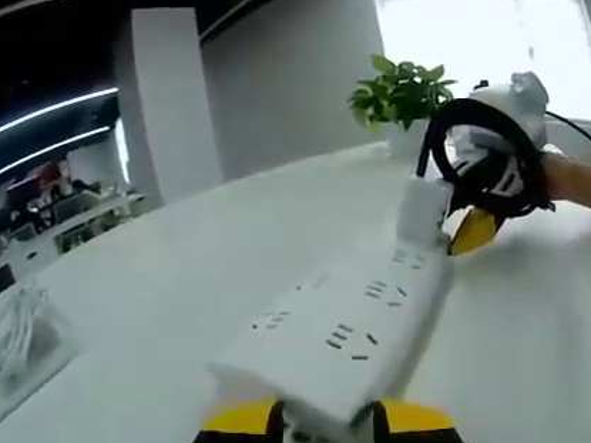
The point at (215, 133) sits 3.73 meters from the camera.
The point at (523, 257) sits 0.22 meters from the camera.
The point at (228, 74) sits 3.27 meters from the camera.
